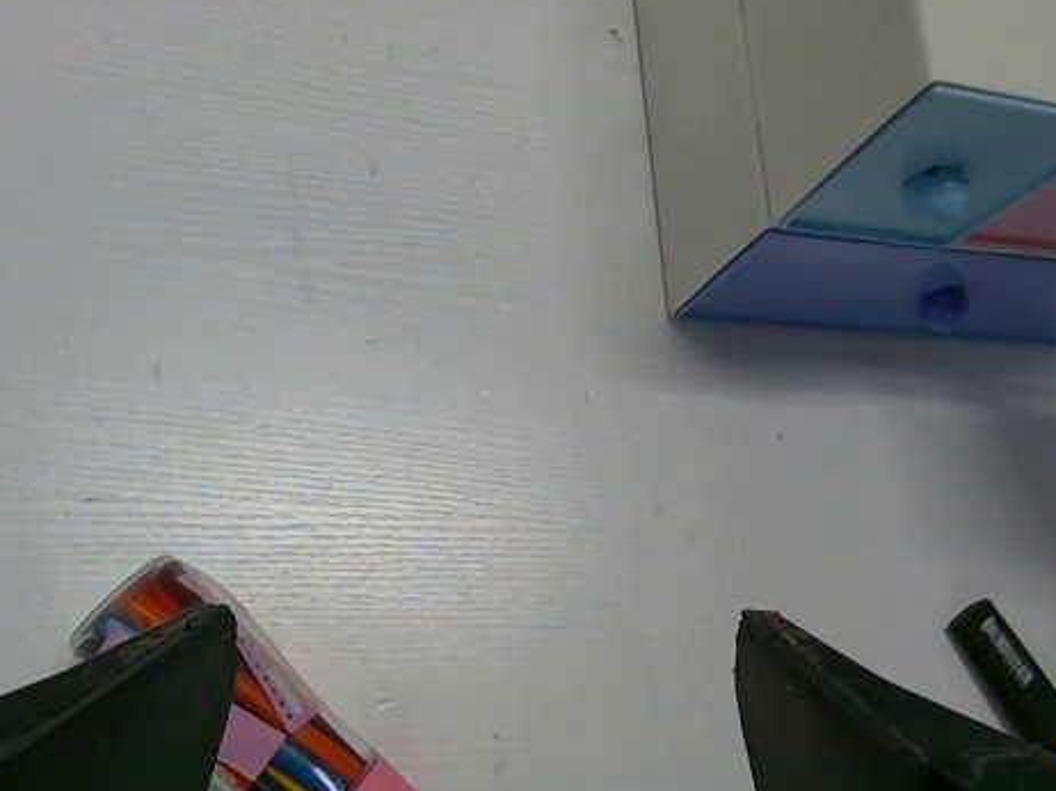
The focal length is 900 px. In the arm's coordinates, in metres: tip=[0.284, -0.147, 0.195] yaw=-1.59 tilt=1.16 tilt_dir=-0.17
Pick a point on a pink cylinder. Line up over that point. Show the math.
Pink cylinder: pixel (291, 771)
Spot straight below the gripper: (333, 693)
Offset right in the picture ≈ -0.016 m
Offset up in the picture ≈ -0.026 m
Picture right, in the arm's axes = (cos(yaw), sin(yaw)) = (cos(-1.59), sin(-1.59)) = (-0.019, -1.000)
Picture up, in the arm's axes = (-sin(yaw), cos(yaw)) = (1.000, -0.019)
Move = offset right · picture right + offset up · picture up = -0.016 · (-0.019, -1.000) + (-0.026) · (1.000, -0.019) = (-0.026, 0.016) m
Goal = tip + move = (0.284, -0.147) + (-0.026, 0.016) = (0.258, -0.131) m
Length of the move = √((-0.026)² + 0.016²) = 0.031 m
Lined up before the move (within 0.02 m)? 0.031 ≥ 0.02, so no
